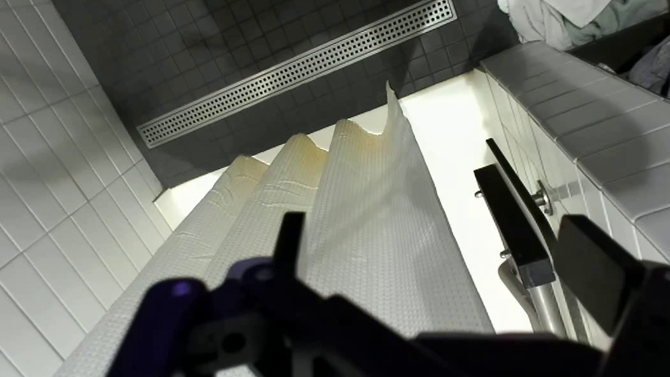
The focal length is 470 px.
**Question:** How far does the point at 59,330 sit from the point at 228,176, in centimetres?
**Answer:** 49.0

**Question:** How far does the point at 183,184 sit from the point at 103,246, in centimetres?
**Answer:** 29.2

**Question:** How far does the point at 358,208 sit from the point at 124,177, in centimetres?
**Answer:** 76.7

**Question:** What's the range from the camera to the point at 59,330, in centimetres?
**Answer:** 97.8

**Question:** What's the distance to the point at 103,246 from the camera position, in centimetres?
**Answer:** 114.0

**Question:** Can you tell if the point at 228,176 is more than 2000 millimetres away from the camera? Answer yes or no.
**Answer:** no

